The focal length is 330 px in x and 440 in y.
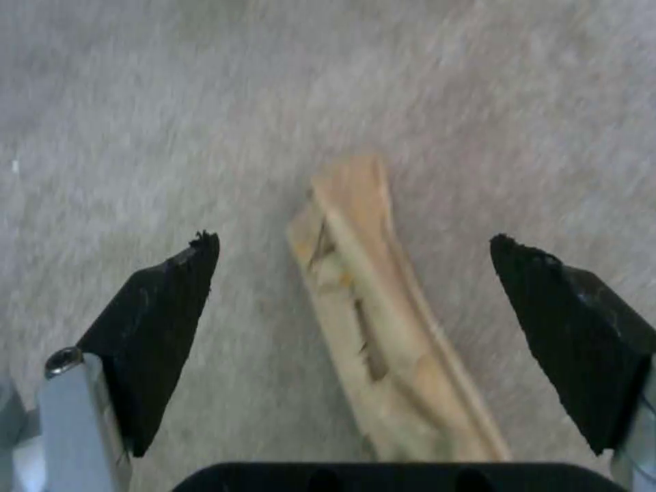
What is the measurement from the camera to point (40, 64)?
0.274 meters

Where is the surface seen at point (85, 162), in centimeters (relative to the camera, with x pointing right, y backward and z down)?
(-18.6, -25.2, -4.8)

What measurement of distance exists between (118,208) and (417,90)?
0.762ft

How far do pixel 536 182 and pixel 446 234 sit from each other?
0.236ft

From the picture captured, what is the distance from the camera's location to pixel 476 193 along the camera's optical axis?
23.3cm

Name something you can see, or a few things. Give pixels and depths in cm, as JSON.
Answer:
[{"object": "paper scrap", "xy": [383, 322], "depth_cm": 16.2}]

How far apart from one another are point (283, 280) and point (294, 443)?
7.7 cm

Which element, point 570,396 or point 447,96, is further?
point 447,96

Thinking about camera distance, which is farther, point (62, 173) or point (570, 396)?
point (62, 173)

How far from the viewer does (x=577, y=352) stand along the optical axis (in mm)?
85

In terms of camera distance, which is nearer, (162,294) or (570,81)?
(162,294)

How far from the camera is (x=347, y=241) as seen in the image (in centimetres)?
17.6

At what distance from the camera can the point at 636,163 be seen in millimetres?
233

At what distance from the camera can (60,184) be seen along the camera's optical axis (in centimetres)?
24.8

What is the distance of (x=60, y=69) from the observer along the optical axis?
27.3 cm

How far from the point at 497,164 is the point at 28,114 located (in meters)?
0.364

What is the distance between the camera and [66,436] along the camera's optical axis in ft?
0.191

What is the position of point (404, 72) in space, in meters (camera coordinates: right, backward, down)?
(0.059, -0.258, -0.102)
